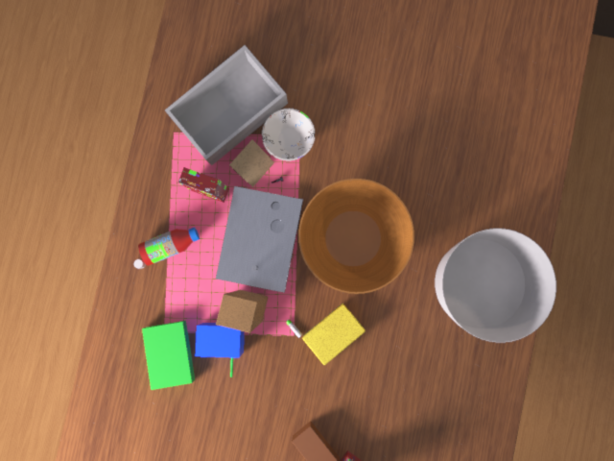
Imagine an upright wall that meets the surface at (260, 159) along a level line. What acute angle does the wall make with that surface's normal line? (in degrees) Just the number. 52
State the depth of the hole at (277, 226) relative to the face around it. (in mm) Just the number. 15
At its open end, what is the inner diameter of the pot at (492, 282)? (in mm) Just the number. 219
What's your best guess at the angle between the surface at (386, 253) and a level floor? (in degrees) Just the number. 52
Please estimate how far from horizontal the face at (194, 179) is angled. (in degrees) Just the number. 0
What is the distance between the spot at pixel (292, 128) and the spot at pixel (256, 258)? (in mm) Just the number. 303
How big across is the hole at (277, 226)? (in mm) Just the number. 30
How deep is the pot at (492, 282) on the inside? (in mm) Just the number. 125
